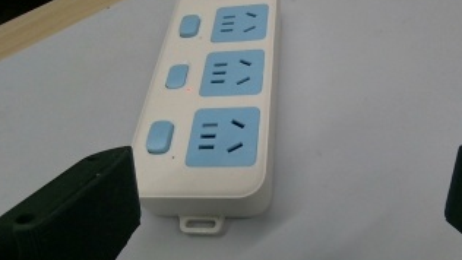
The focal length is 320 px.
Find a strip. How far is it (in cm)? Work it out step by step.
Position in the image: (211, 105)
Edges: (145, 102), (274, 108)
Size in the image = sqrt((274 - 145)^2 + (108 - 102)^2) = 129 px
Real size: about 7.2 cm
Distance from the camera = focal length * real size / size in the image = 320 * 7.2 / 129 = 17.9 cm
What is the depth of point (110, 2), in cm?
32.2
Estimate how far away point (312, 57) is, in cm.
21.4
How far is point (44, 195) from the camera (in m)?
0.065
